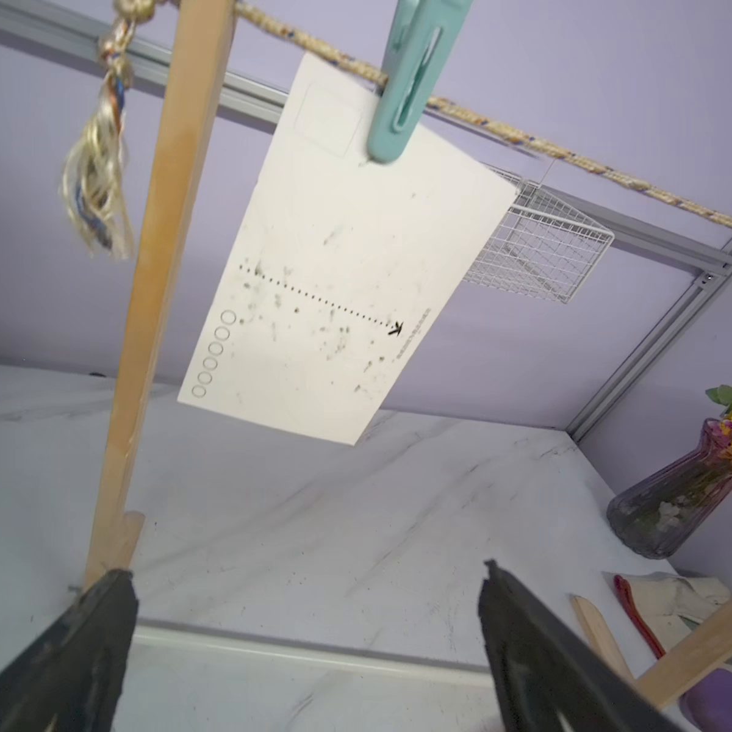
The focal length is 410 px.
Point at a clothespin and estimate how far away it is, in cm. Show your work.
Pixel: (403, 102)
Endpoints: (383, 62), (434, 84)
Span in the image = sqrt((434 - 383)^2 + (84 - 62)^2) = 56 px
True span: about 1.7 cm
Distance = focal length * true span / span in the image = 410 * 1.7 / 56 = 12.4 cm
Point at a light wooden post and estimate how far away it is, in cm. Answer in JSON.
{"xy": [211, 36], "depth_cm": 11.1}
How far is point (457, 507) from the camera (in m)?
0.620
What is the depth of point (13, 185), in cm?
46.7
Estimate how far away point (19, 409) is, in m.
0.516
